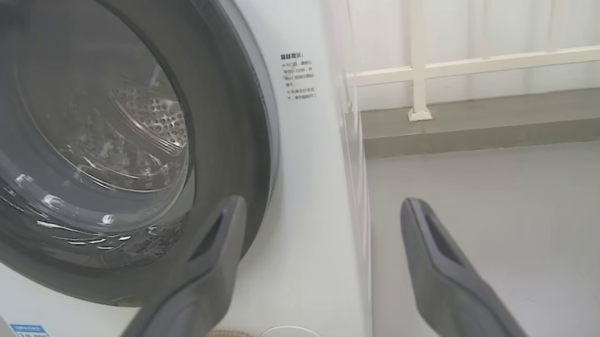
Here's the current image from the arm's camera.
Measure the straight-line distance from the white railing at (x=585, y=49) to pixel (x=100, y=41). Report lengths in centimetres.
133.4 centimeters

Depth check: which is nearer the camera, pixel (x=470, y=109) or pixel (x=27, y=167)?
pixel (x=27, y=167)

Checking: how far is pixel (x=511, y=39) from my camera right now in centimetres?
126.3 centimeters

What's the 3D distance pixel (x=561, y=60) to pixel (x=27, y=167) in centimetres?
139.3 centimeters

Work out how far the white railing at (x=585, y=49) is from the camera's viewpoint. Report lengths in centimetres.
117.0 centimeters

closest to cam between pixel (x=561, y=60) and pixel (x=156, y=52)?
pixel (x=156, y=52)

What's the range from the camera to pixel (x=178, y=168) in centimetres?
49.5 centimeters

